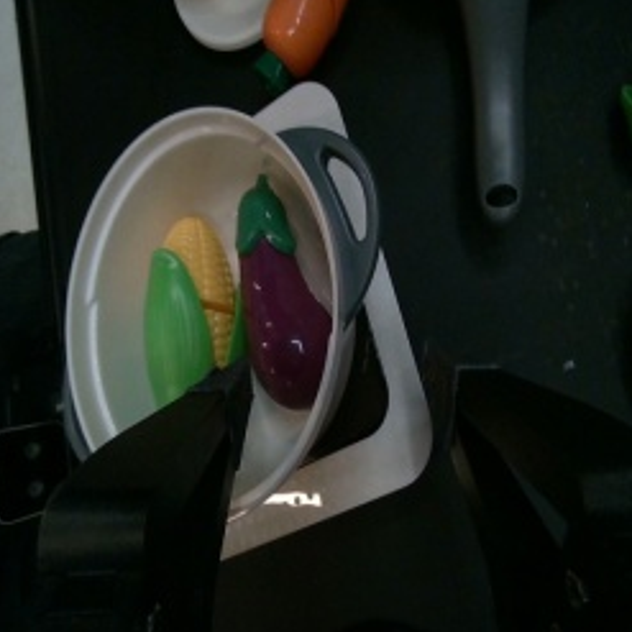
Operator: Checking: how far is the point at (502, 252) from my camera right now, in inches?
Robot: 7.5 in.
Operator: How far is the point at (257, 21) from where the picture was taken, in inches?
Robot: 8.7 in.
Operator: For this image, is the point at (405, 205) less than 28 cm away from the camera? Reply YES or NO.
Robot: YES.
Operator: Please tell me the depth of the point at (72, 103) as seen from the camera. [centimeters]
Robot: 28.0 cm.
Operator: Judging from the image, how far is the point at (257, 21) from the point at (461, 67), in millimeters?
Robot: 111 mm.
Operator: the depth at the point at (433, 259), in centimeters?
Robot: 19.9 cm.
